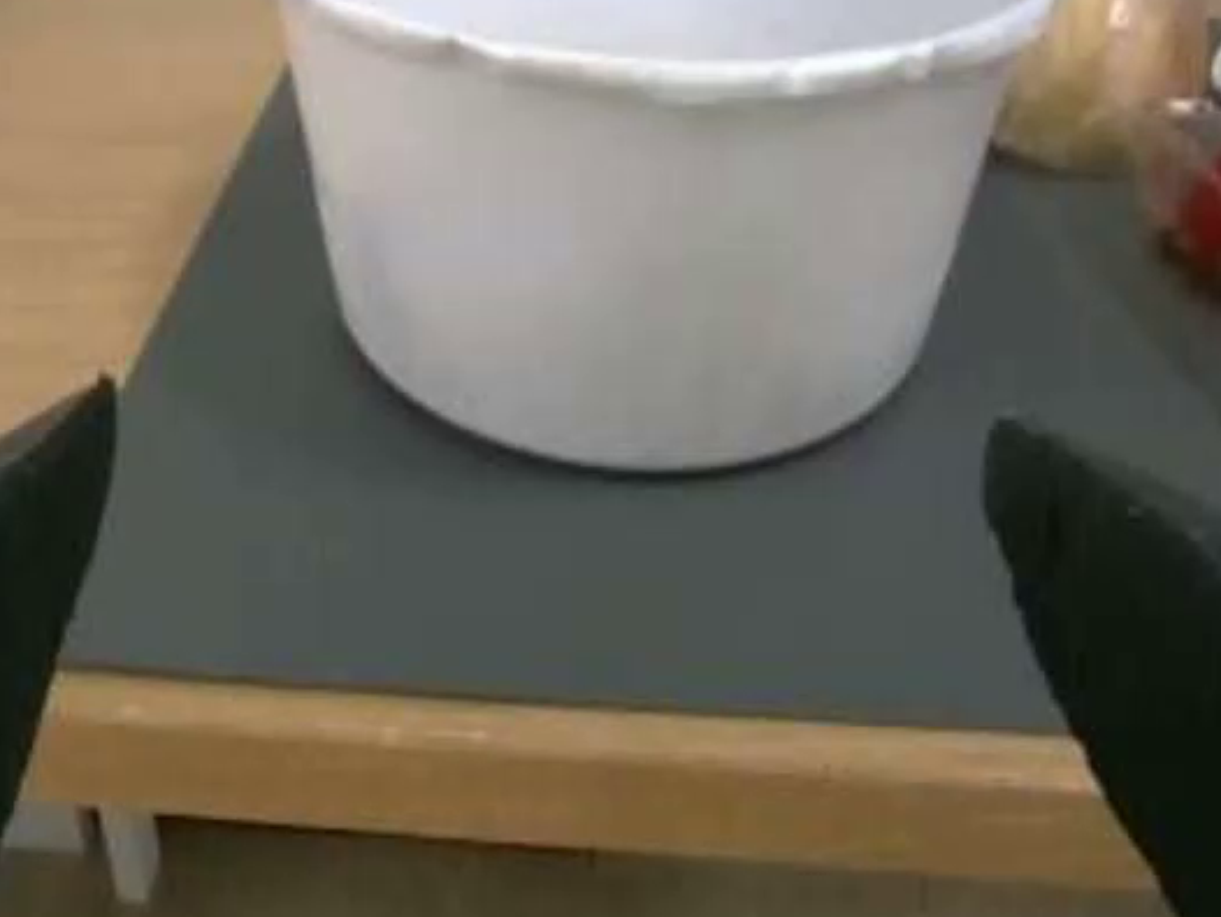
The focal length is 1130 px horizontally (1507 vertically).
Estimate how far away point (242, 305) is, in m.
0.36
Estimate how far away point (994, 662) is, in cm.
24.8
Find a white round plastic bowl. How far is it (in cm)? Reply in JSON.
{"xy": [555, 224], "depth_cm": 25.5}
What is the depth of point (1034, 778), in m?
0.23
